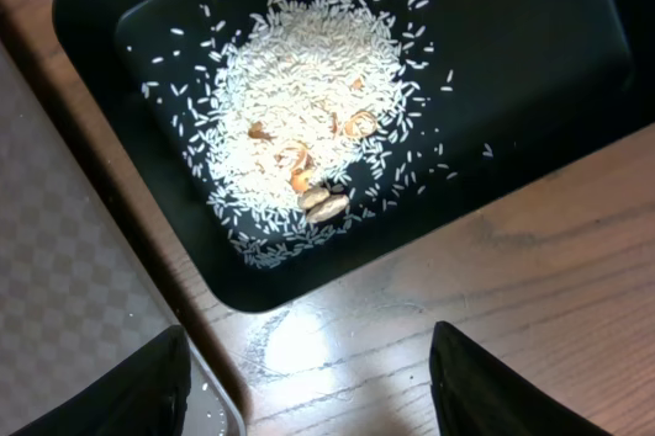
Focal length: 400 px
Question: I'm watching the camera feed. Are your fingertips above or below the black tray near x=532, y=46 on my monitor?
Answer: Below

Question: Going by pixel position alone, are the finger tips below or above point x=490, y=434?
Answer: Above

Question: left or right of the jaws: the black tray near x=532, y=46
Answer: Right

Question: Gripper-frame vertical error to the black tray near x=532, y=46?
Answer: Up: 64 mm

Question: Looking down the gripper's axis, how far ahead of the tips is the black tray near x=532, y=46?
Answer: About 165 mm

